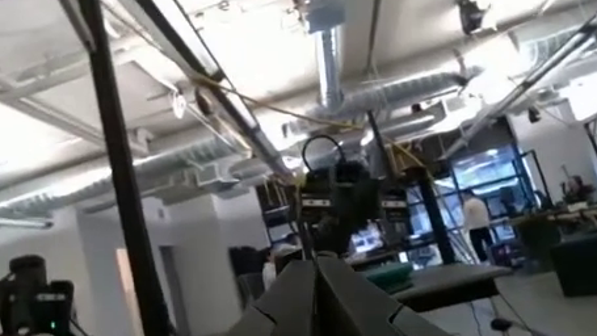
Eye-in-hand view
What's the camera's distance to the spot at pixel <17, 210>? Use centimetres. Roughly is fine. 495 cm.
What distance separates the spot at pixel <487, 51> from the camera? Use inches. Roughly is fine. 188 in.
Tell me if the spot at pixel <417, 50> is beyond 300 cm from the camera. Yes.
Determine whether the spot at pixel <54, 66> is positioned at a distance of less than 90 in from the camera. No.
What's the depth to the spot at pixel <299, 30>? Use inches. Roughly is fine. 148 in.
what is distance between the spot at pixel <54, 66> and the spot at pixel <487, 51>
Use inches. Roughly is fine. 167 in.
